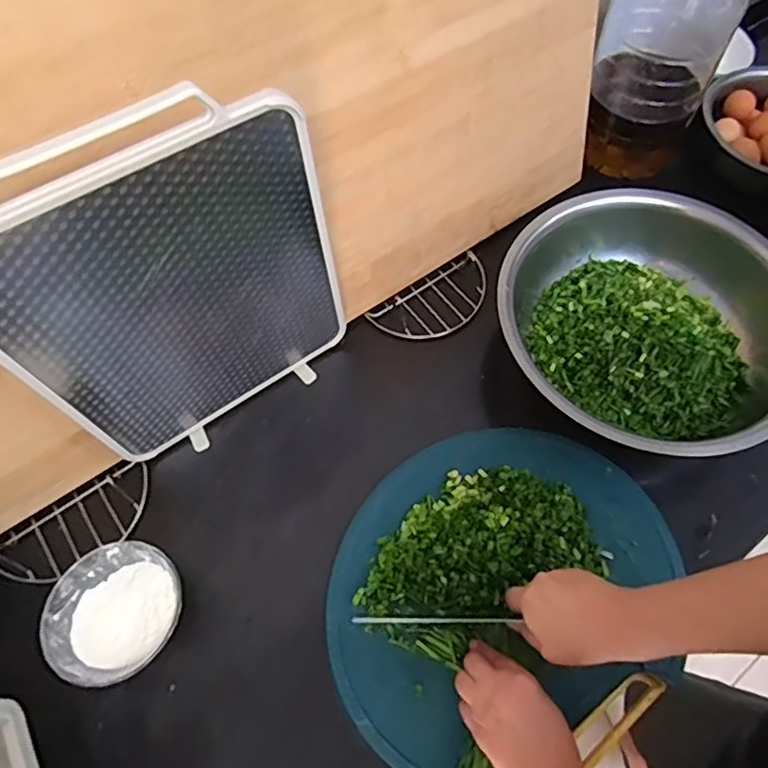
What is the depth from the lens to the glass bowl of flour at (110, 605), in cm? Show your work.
Edge pixels: (110, 543), (110, 685)
Real size parallel to the image plane ≈ 13.8 cm
Apparent size = 685 - 543 = 142 px
Focal length ≈ 580 px
Depth = focal length · real size / apparent size = 580 · 13.8 / 142 = 56.4 cm
